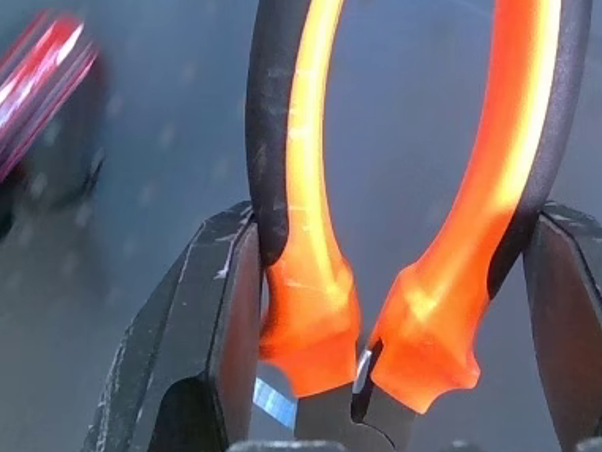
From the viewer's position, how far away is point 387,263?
208mm

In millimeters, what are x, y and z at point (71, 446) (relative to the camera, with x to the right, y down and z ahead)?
(-103, 99, 297)

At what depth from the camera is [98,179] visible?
25.1cm

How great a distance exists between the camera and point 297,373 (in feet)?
0.439

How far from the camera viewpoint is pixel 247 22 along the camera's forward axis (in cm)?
20.7

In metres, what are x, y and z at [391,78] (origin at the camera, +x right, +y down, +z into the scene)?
(0.028, -0.046, 0.192)

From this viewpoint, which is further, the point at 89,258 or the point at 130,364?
the point at 89,258

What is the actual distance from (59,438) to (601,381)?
269 mm

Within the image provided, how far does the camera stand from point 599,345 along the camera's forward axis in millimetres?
93

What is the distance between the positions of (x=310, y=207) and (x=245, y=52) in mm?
106

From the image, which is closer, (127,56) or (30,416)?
(127,56)

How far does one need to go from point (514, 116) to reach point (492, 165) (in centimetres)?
1.0

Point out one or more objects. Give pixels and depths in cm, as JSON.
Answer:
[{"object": "pliers", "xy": [503, 122], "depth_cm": 11.4}]

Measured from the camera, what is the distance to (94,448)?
8.3cm

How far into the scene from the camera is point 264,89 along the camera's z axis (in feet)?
0.377

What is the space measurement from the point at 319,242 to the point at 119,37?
14.6 centimetres

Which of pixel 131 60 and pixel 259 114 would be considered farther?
pixel 131 60

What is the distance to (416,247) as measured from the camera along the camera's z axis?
20.3 cm
